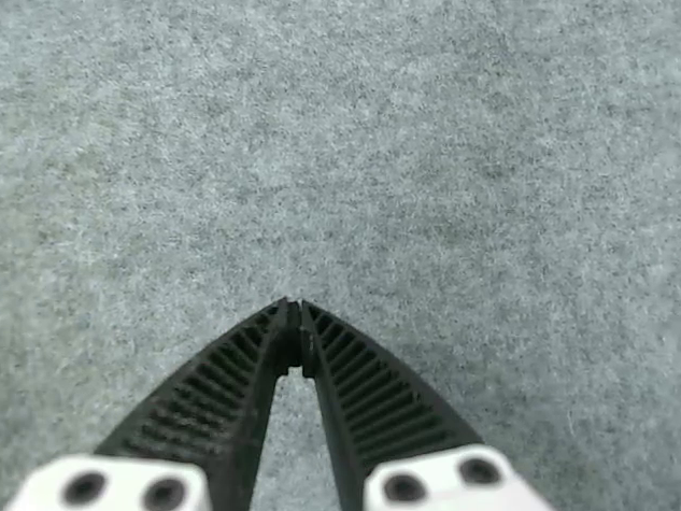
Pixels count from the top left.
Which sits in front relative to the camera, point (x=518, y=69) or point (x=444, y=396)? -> Point (x=444, y=396).
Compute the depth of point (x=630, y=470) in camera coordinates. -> 164 mm.
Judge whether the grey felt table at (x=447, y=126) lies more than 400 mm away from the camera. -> No.
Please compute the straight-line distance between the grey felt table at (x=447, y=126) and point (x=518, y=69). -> 37 mm.
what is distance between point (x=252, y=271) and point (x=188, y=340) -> 31 mm.
